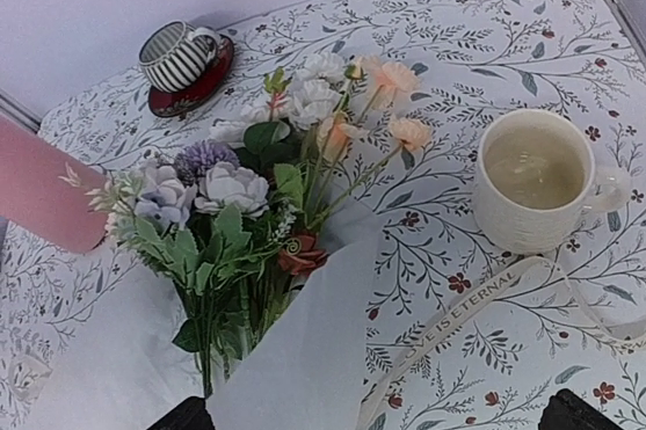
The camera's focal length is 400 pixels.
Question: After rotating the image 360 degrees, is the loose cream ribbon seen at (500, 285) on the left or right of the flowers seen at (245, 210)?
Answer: Right

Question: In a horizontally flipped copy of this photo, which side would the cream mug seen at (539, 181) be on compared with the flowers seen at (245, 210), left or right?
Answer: Left

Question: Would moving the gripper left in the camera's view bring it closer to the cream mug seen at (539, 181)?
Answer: No

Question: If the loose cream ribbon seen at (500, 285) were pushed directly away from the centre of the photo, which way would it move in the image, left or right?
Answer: Right

